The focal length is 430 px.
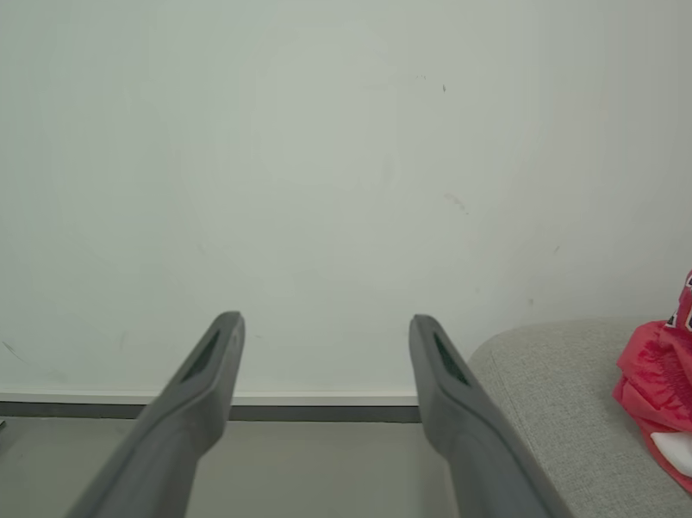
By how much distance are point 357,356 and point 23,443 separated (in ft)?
2.343

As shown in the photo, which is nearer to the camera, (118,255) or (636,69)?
(636,69)

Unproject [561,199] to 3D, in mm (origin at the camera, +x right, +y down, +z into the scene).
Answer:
(320, -88, 646)

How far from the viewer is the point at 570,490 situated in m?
0.277

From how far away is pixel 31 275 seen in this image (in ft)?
2.503

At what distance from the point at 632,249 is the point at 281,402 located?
0.659 meters

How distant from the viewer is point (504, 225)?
2.186 feet

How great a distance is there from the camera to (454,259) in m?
0.690

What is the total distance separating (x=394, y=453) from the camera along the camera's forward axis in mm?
735

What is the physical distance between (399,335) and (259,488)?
14.15 inches

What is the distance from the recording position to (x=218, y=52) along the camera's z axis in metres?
0.622

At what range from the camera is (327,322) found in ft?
2.451

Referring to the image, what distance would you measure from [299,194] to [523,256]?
14.58 inches

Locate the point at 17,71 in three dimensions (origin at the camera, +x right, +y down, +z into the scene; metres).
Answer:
(-0.511, -0.293, 0.648)

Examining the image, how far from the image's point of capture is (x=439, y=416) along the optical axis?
0.083 m

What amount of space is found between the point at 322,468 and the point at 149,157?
0.603 metres

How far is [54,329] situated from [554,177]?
3.075ft

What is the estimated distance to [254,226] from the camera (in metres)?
0.700

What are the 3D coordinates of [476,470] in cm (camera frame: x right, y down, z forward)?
(2.2, 3.5, 6.7)
